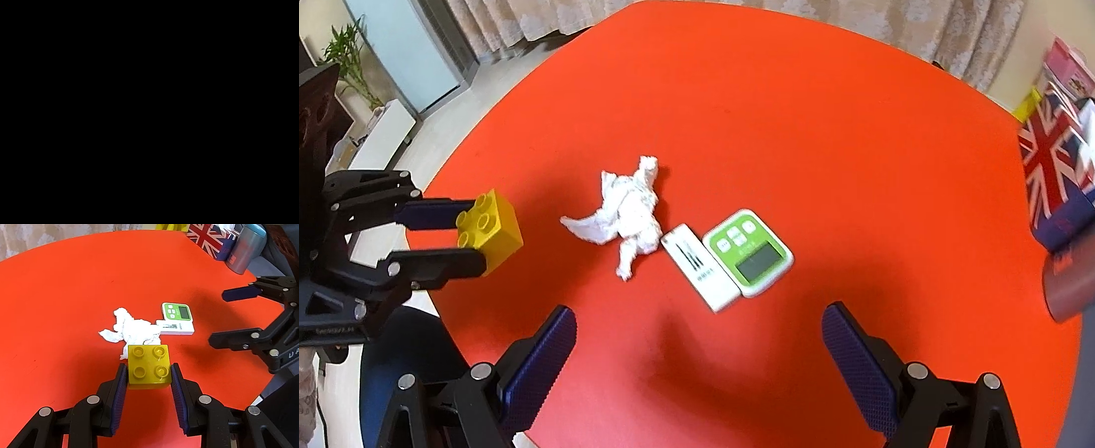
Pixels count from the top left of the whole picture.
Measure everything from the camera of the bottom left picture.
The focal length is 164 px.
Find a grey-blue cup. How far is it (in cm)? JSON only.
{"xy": [248, 247], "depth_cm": 34.1}
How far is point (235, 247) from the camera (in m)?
0.37
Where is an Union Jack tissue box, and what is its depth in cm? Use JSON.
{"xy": [211, 236], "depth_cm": 40.2}
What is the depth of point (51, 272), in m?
0.28
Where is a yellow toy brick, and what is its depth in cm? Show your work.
Pixel: (149, 367)
Opposite edges: (127, 367), (170, 366)
Size in pixels = sqrt((170 - 127)^2 + (367 - 366)^2) = 43 px
True size ≈ 3.2 cm
Distance = focal length * true size / size in pixels = 164 * 3.2 / 43 = 12.2 cm
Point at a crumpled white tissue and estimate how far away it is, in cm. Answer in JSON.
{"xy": [130, 329], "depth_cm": 20.7}
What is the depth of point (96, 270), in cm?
29.7
